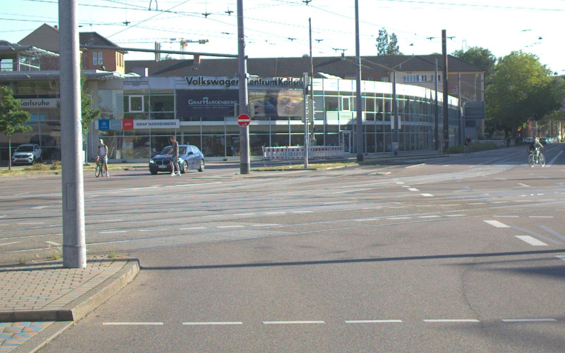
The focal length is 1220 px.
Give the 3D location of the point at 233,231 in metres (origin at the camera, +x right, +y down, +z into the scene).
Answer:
(-0.83, 0.93, 20.83)

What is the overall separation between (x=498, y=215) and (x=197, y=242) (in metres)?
7.56

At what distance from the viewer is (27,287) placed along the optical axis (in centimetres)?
1199

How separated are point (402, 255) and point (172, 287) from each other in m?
4.57

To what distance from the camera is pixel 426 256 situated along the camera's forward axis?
16.7m

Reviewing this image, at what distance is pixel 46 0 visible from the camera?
32005 millimetres

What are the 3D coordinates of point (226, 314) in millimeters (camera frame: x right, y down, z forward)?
(-515, 1254, 11138)

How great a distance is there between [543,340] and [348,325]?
1688 millimetres

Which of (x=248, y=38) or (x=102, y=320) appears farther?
(x=248, y=38)

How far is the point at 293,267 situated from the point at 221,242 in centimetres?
348

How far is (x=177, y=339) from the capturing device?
31.8ft

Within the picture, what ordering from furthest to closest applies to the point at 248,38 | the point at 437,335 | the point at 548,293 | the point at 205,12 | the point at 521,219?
1. the point at 248,38
2. the point at 205,12
3. the point at 521,219
4. the point at 548,293
5. the point at 437,335

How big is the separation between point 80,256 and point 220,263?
87.8 inches

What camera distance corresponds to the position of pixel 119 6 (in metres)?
33.7

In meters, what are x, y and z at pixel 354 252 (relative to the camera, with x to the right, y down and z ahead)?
(1.01, 1.06, 17.10)

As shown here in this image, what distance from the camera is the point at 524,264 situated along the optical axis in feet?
51.6

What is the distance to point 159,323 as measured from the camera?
10620mm

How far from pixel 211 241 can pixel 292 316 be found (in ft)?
25.0

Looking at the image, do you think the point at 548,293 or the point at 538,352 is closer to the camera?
the point at 538,352

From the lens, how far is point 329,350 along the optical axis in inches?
362

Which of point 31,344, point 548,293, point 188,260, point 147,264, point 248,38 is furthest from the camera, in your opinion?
point 248,38

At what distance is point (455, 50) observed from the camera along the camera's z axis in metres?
59.7

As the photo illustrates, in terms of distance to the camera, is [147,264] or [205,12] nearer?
[147,264]
